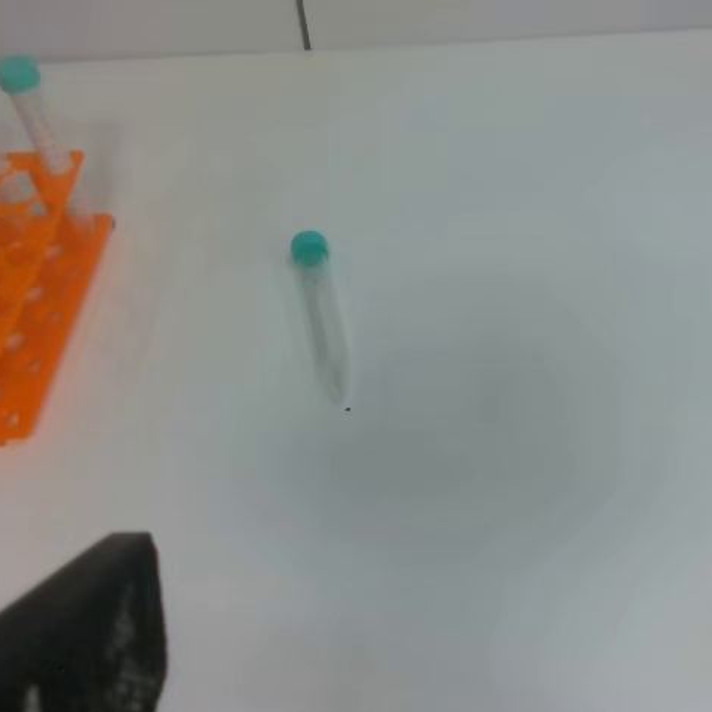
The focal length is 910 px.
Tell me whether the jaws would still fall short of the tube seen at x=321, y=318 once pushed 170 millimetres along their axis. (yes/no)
Yes
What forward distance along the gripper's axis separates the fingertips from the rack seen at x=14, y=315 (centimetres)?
Roughly 30.7 centimetres
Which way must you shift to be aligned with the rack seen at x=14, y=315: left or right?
Left
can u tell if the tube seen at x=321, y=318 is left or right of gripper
Left
